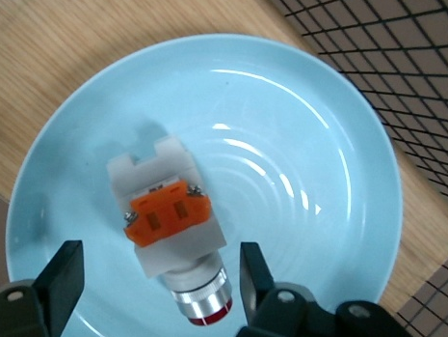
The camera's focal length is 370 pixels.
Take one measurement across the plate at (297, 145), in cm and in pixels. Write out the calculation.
Real span ~ 17.7 cm
Edge pixels: (8, 263), (383, 131)
Span in pixels = sqrt((383 - 8)**2 + (263 - 131)**2) = 398 px
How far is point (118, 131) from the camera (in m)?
0.171
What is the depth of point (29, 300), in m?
0.110
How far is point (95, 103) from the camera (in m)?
0.160
